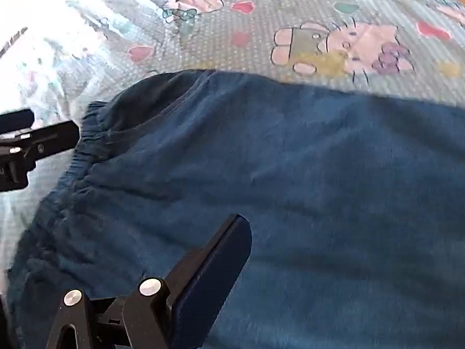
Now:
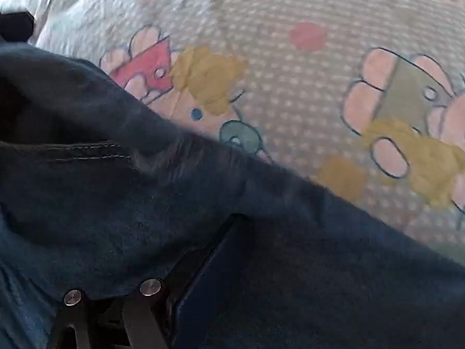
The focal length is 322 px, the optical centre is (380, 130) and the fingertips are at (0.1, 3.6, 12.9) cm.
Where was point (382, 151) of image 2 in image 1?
[299, 67]
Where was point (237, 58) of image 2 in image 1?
[209, 63]
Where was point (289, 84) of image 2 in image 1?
[240, 61]
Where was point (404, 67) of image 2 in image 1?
[297, 31]
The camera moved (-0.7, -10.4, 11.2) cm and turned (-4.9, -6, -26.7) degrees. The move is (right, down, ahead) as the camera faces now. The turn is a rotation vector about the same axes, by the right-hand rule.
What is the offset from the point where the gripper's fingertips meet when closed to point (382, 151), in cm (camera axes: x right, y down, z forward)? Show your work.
In image 1: (299, 67)
Lens distortion: small
With the camera's turn undone = (299, 67) rotated by (4.9, 6, 26.7) degrees = (375, 17)
Parallax in y = 17 - 151 = -134 px
Pixels from centre = 17 - 130 = -113 px
Depth = (focal length · move down - pixels from centre · move ahead) / parallax = (322 · (-10.4) - (-113) · 11.2) / (-134) = (-3348.8 - (-1265.6)) / (-134) = -2083.2 / (-134) = 15.5 cm
Right of the camera = (x - centre x) · depth / focal length = (382 - 380) · 15.5 / 322 = 0.1 cm
Down from the camera = (y - centre y) · depth / focal length = (151 - 130) · 15.5 / 322 = 1.0 cm
From the fingertips = (right, down, depth) - fingertips = (0.1, 1.0, 15.5) - (0.1, 3.6, 12.9) = (0.0, -2.6, 2.6) cm
Between the fingers? no
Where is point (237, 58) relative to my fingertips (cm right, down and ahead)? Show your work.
In image 1: (209, 63)
Lens distortion: too large to triangulate
Depth ≈ 15.2 cm
Right of the camera ≈ -7.4 cm
Down from the camera ≈ -3.7 cm
From the fingertips = (right, down, depth) - fingertips = (-7.4, -3.7, 15.2) - (0.1, 3.6, 12.9) = (-7.5, -7.3, 2.3) cm
Between the fingers? no
